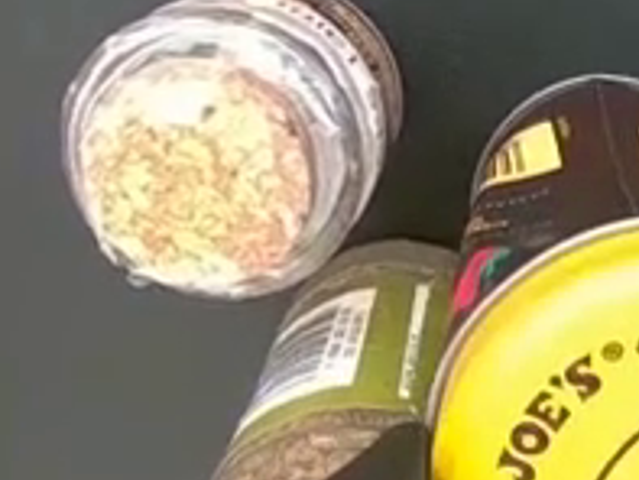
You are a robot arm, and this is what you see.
Guess how far pixel (488,407) is from the lens. (Unit: centimeters) Tell me briefly.
About 9.5 cm.
Pick the nearer of pixel (569,358) and pixel (79,141). Tell me briefly.
Pixel (569,358) is the nearer one.
Which is closer to where the photo was taken from, pixel (510,274) or pixel (202,436)? Tell me briefly.
Pretty sure it's pixel (510,274).
I need to know which of pixel (575,423) and pixel (47,183) is farther from the camera. Tell me briefly.
Pixel (47,183) is the more distant one.
Find the distance between pixel (79,141) and pixel (488,407). (Unit: centimeters) Tell me briefly.
Looks like 7.4 cm.
